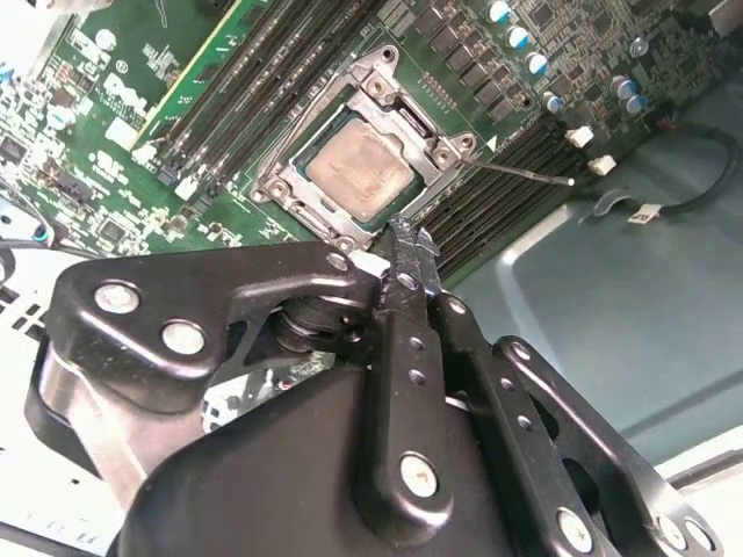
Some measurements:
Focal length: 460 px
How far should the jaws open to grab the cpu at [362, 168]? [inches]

I'd say 1.7 in.

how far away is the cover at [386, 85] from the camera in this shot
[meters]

About 0.208 m from the camera.

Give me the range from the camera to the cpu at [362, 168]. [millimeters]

The depth is 226 mm.

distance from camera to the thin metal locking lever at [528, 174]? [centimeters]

22.9 cm, roughly.

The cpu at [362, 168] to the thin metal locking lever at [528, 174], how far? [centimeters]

Roughly 8.3 cm.

